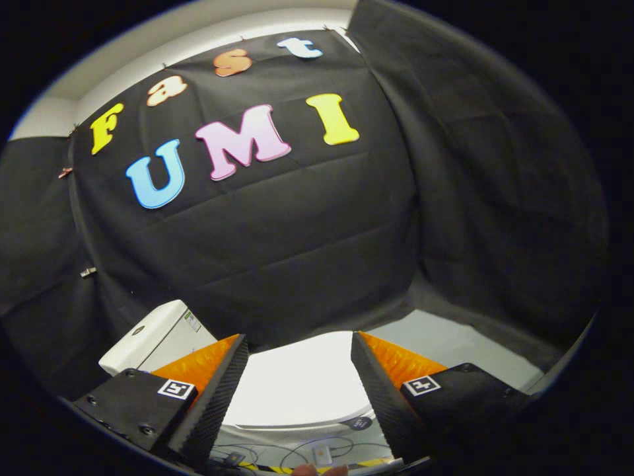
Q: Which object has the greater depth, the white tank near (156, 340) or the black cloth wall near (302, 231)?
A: the black cloth wall
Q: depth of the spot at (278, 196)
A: roughly 0.857 m
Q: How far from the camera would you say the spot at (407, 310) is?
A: roughly 1.083 m
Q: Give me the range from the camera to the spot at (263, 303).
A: roughly 0.948 m
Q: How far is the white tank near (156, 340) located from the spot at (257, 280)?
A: roughly 0.590 m
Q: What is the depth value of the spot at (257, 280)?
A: roughly 0.914 m
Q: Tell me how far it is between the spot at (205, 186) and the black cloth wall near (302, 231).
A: roughly 0.471 m
